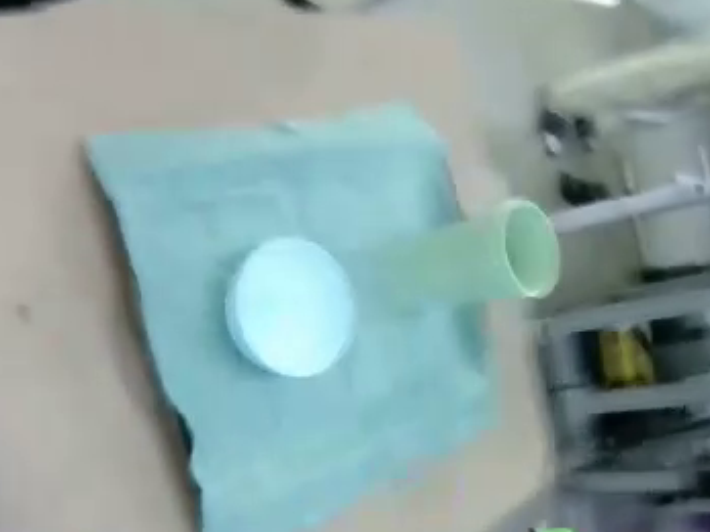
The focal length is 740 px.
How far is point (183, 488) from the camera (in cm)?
57.7
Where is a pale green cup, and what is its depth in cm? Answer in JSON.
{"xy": [498, 254], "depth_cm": 62.2}
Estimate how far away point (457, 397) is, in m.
0.784
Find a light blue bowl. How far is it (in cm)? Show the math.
Location: (289, 295)
Opposite edges: (243, 261), (339, 356)
Span in the image = √((339 - 243)² + (356 - 261)²) = 135 px
Actual span ≈ 11.5 cm
Distance from the camera = focal length × actual span / span in the image = 740 × 11.5 / 135 = 63.0 cm
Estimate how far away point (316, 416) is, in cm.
66.9
